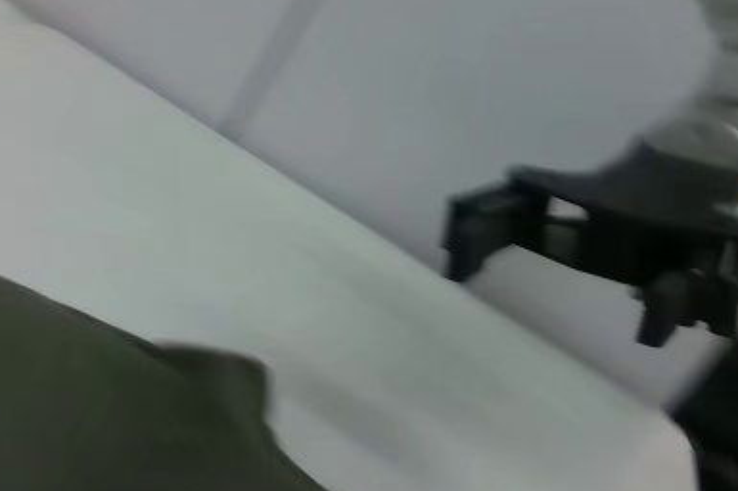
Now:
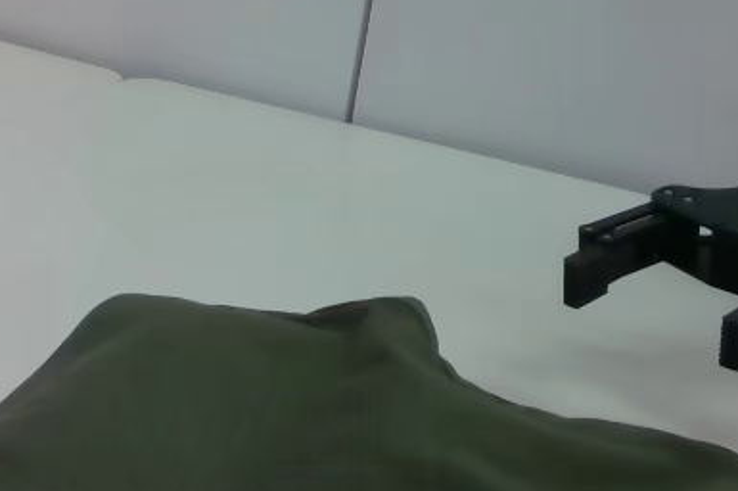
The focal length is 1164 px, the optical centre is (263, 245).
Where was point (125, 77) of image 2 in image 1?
[27, 20]
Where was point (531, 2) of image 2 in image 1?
[437, 86]
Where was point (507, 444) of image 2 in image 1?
out of view
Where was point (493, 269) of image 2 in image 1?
[329, 333]
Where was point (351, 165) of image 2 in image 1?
[224, 184]
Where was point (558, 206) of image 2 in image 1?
[402, 285]
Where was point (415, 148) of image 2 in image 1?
[286, 184]
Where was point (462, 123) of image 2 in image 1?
[338, 175]
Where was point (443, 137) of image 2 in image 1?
[316, 182]
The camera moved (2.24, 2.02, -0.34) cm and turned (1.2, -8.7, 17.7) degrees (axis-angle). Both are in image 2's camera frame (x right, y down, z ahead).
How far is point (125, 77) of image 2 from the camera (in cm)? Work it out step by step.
Match in image 1: (27, 20)
Lens distortion: small
Corrected for the turn = (27, 20) rotated by (-1.2, 8.7, -17.7) degrees = (153, 103)
Shift in x = 153 - 125 = 28 px
Pixels from centre = 153 - 263 = -110 px
Depth = (focal length * move right - pixels from centre * move ahead) / shift = (1164 * 2.24 - (-110) * (-0.34)) / 28 = (2607.36 - 37.4) / 28 = 2569.96 / 28 = 91.8 cm
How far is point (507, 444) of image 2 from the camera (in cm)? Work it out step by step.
Match in image 1: out of view, so can't triangulate
Depth: about 37.0 cm
